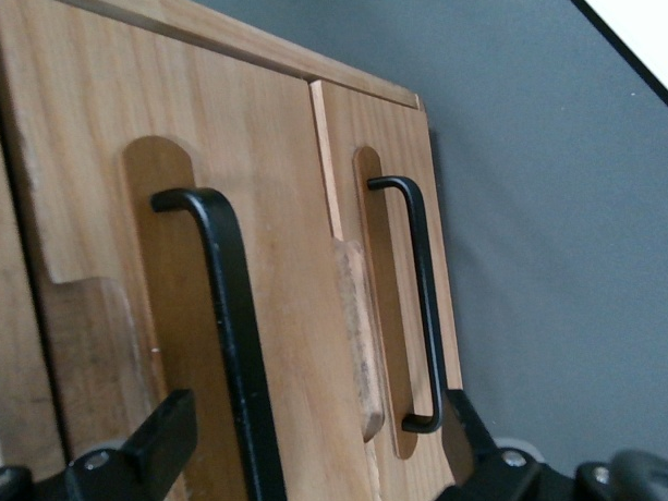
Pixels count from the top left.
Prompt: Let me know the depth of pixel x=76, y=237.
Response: Estimated at 13.6cm.

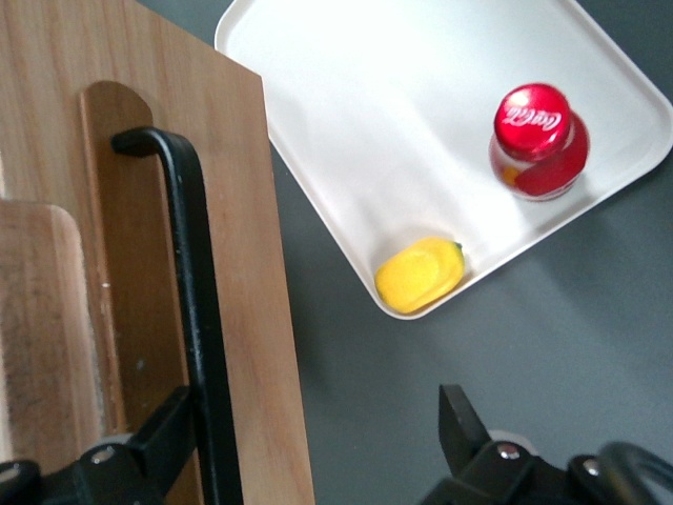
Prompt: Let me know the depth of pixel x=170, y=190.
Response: Estimated at 13.9cm.

